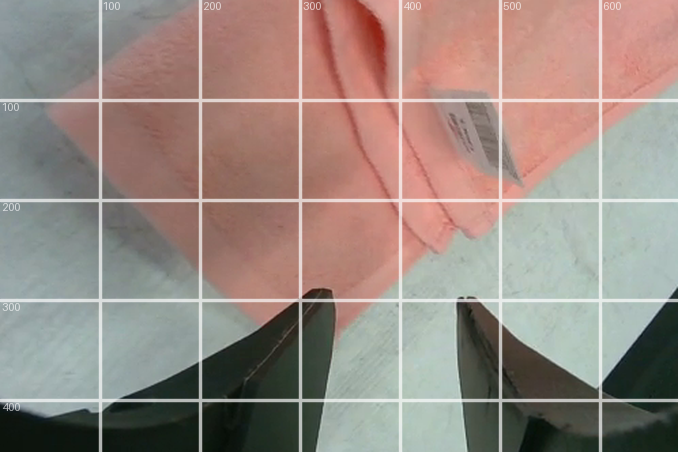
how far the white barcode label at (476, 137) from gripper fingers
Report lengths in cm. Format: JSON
{"result_cm": 7.2}
